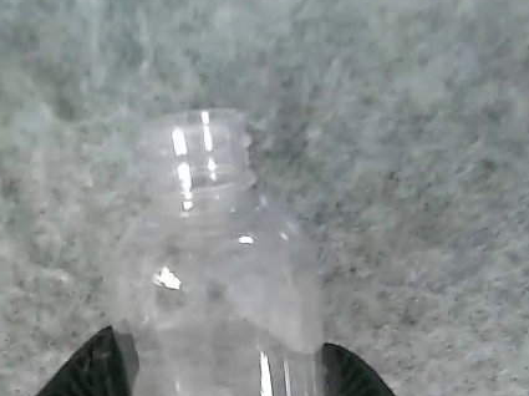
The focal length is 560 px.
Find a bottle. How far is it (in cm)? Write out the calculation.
Pixel: (220, 323)
Opposite edges: (118, 337), (321, 333)
Apparent size = √((321 - 118)² + (337 - 333)²) = 203 px
True size ≈ 4.7 cm
Distance from the camera = focal length · true size / apparent size = 560 · 4.7 / 203 = 13.0 cm
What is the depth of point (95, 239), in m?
0.129
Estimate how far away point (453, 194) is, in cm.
12.8
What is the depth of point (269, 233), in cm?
12.3
